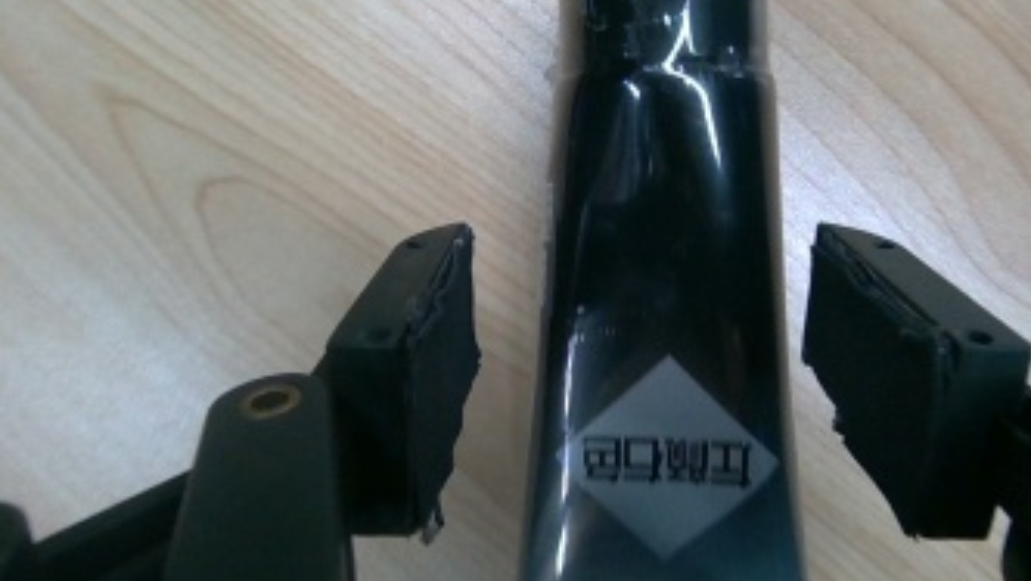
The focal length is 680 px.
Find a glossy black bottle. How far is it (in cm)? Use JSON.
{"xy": [659, 529], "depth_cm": 8.9}
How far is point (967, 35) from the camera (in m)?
0.15
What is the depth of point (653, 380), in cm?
8.8
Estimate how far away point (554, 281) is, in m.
0.10
